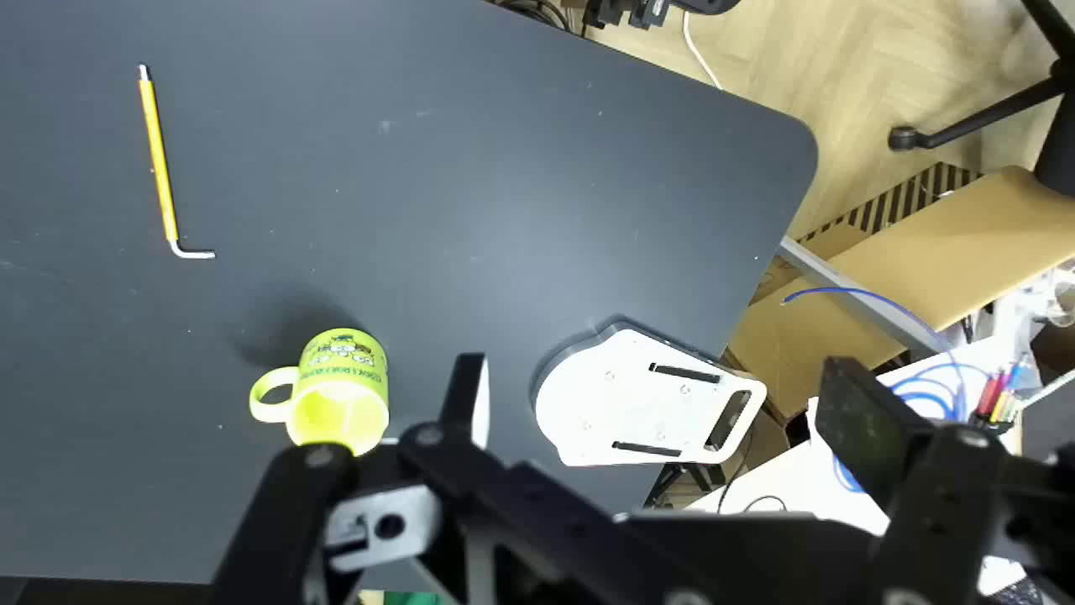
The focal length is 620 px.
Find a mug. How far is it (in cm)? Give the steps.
Position in the image: (333, 410)
Endpoints: (250, 391), (386, 391)
Span in pixels = 386 - 250 = 136 px
Real span: about 12.9 cm
Distance from the camera = focal length * real span / span in pixels = 620 * 12.9 / 136 = 58.8 cm
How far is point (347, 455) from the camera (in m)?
0.109
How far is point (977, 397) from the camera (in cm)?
91.1
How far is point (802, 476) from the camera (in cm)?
90.6
